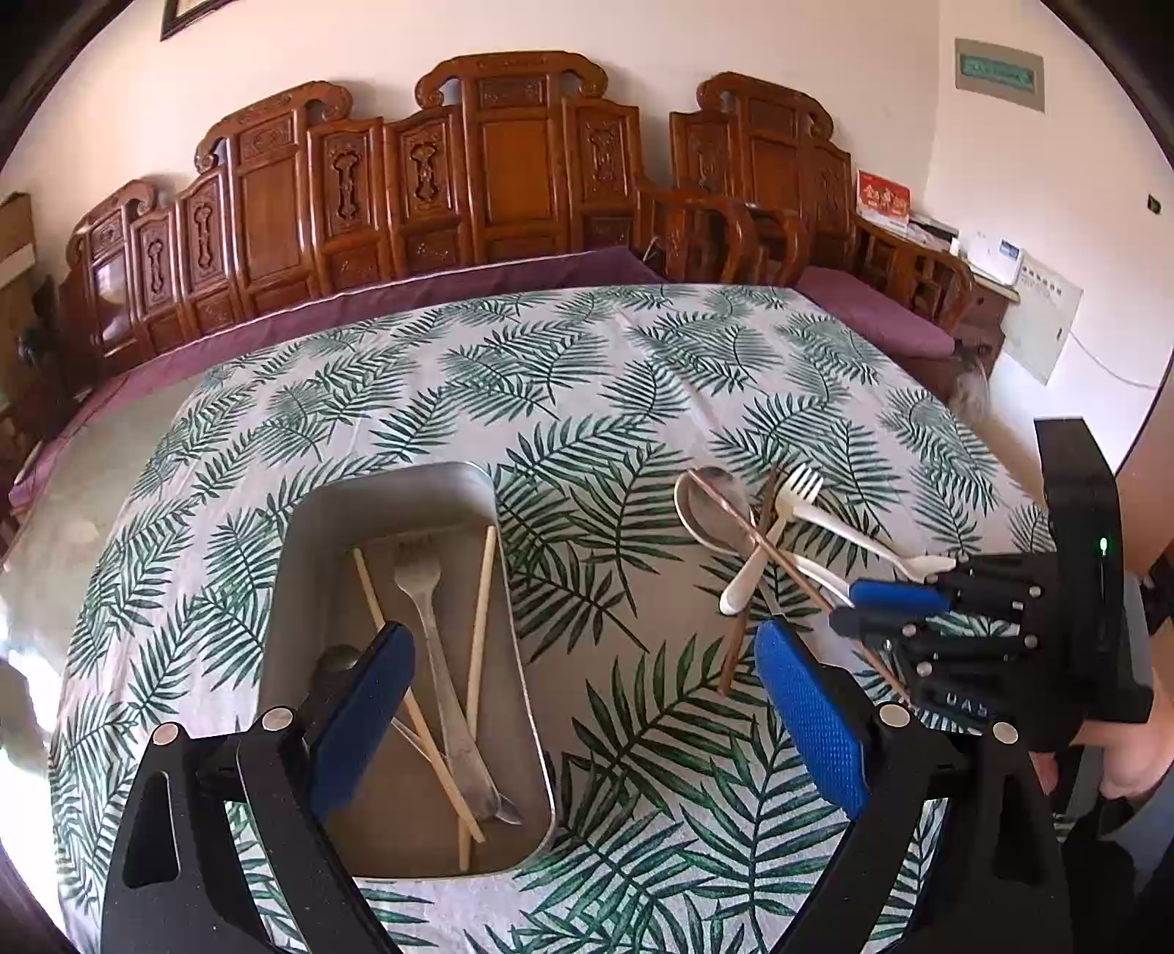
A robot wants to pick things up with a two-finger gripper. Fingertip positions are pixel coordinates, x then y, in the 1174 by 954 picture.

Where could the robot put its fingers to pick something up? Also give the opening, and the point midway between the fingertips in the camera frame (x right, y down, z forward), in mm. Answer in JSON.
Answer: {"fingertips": [[397, 620], [528, 544]], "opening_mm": 90, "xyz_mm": [-70, 47, 249]}

